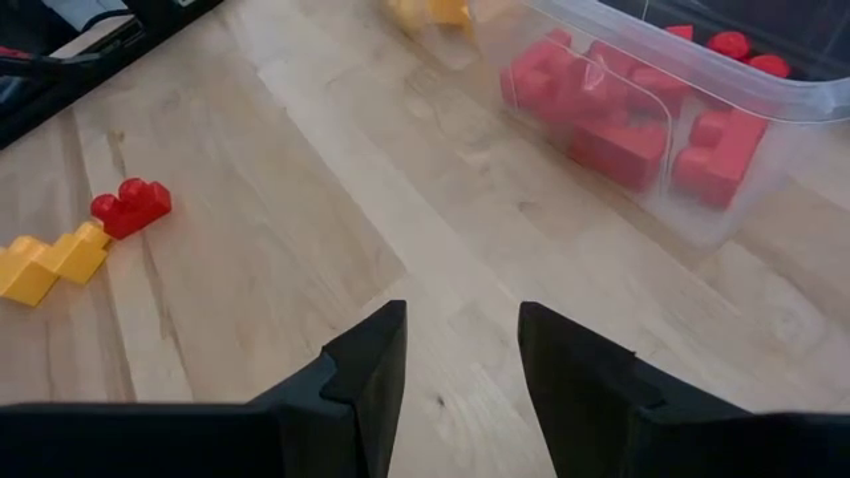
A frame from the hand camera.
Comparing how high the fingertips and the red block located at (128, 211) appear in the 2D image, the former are lower.
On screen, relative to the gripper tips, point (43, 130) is higher.
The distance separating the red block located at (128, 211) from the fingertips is 17 in.
